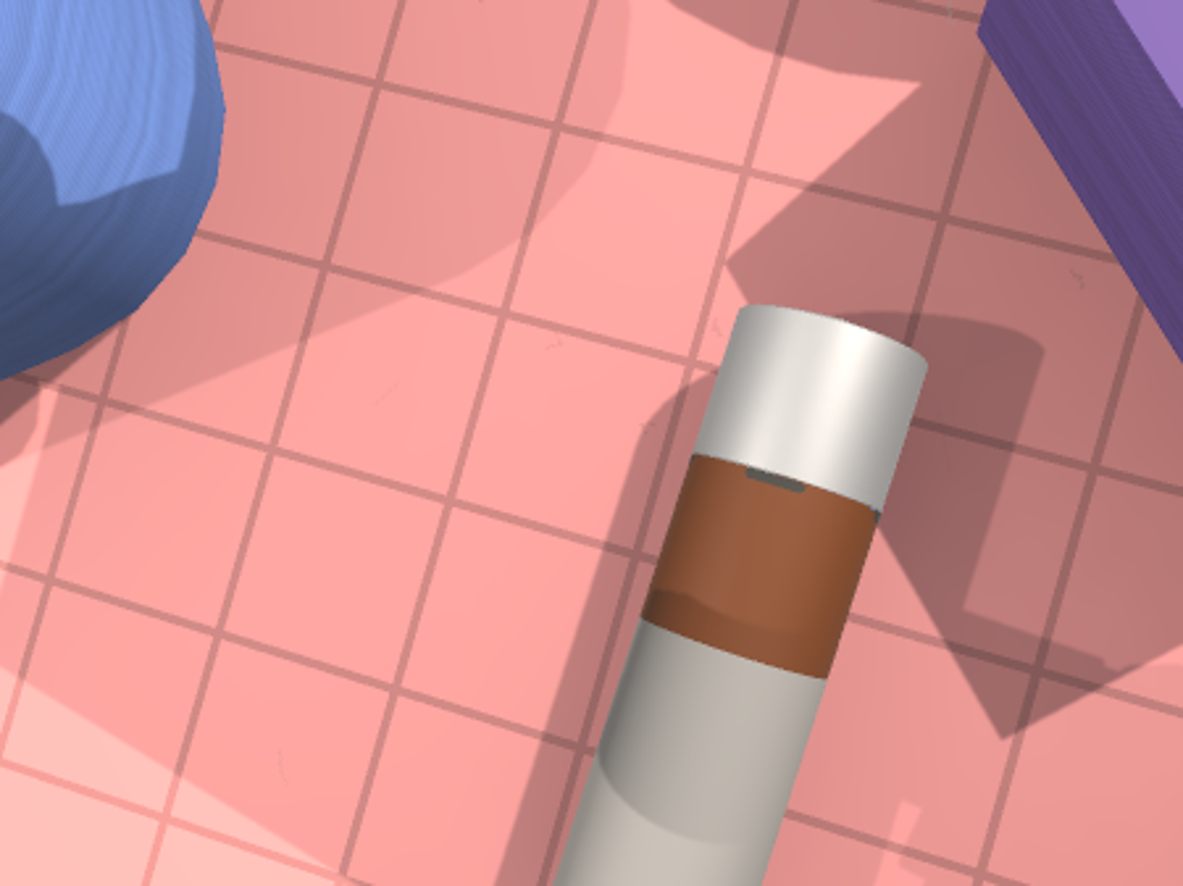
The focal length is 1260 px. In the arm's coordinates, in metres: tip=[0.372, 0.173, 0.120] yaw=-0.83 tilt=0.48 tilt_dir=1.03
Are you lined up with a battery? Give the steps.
Battery: pixel (732, 653)
Where the gripper would land: (675, 709)
Error right in the image ≈ 0.006 m
Error up in the image ≈ 0.005 m
Image right, in the arm's axes = (cos(yaw), sin(yaw)) = (cos(-0.83), sin(-0.83)) = (0.675, -0.738)
Image up, in the arm's axes = (-sin(yaw), cos(yaw)) = (0.738, 0.675)
Move = error right × image right + error up × image up = 0.006 × (0.675, -0.738) + 0.005 × (0.738, 0.675) = (0.008, -0.001) m
Target = tip + move = (0.372, 0.173) + (0.008, -0.001) = (0.380, 0.172) m
Length of the move = √(0.008² + (-0.001)²) = 0.008 m
Lined up (within 0.02 m)? 0.008 < 0.02, so yes
